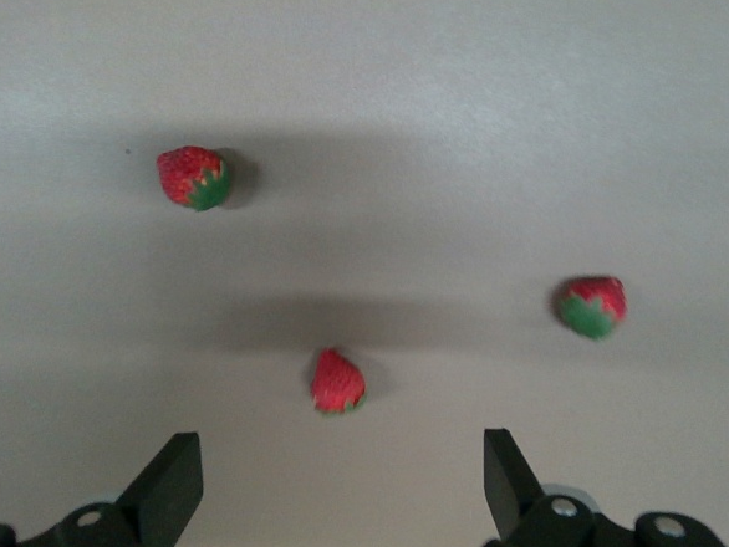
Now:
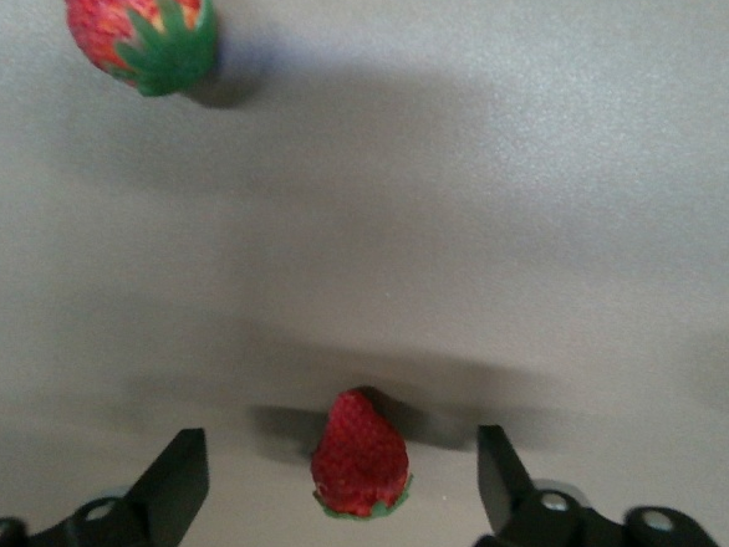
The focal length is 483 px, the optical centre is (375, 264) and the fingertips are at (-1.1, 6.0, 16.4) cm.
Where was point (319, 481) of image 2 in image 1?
[317, 396]
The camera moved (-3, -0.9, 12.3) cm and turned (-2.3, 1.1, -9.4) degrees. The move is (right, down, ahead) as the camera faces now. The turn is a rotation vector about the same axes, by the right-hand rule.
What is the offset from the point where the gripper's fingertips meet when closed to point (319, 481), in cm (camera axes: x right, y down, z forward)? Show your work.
Same point in image 1: (317, 396)
Lens distortion: small
With the camera's turn undone = (317, 396) rotated by (2.3, -1.1, 9.4) degrees = (289, 364)
Shift in y = 364 - 481 = -117 px
Pixels from centre = 364 - 264 = 100 px
Depth = (focal length · move down - pixels from centre · move ahead) / shift = (483 · (-0.9) - 100 · 12.3) / (-117) = (-434.7 - 1230) / (-117) = -1664.7 / (-117) = 14.2 cm
Right of the camera = (x - centre x) · depth / focal length = (319 - 375) · 14.2 / 483 = -1.6 cm
Down from the camera = (y - centre y) · depth / focal length = (481 - 264) · 14.2 / 483 = 6.4 cm
Offset = (right, down, depth) - fingertips = (-1.6, 6.4, 14.2) - (-1.1, 6.0, 16.4) = (-0.5, 0.4, -2.2) cm
Would closing now pinch that exact spot? yes
